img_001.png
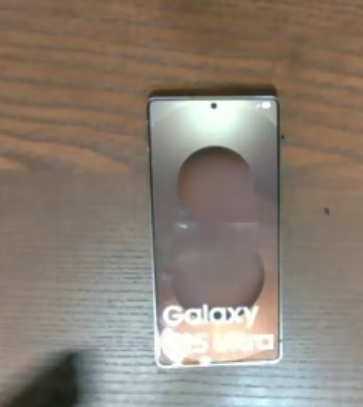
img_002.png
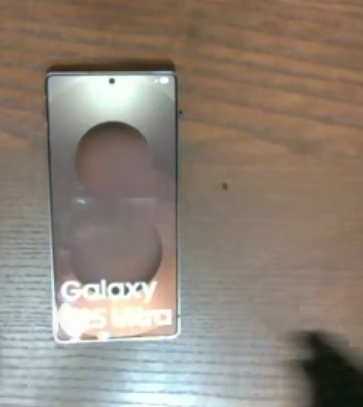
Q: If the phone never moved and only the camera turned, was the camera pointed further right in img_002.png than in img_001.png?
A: yes
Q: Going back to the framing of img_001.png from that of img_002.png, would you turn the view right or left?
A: left
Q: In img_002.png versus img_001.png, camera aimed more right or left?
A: right
